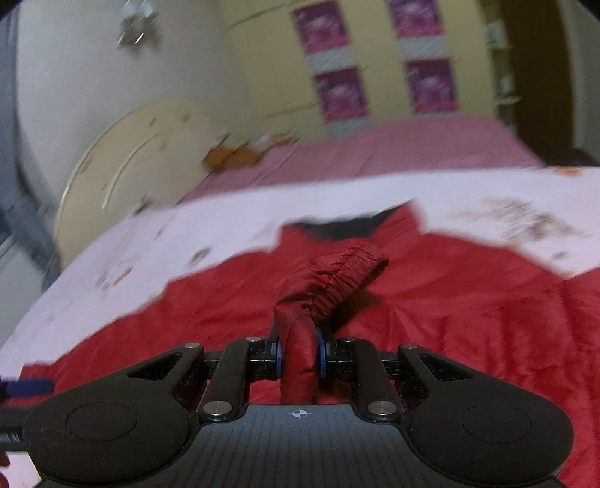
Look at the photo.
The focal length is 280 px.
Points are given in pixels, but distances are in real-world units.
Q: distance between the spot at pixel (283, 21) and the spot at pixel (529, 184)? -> 2.230m.
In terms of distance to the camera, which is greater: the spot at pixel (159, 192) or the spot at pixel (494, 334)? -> The spot at pixel (159, 192).
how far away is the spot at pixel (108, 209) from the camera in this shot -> 1.044m.
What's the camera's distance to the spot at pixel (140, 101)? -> 1.192m.
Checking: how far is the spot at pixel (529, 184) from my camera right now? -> 0.351m.
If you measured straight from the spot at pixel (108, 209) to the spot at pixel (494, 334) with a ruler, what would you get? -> 1.383m.
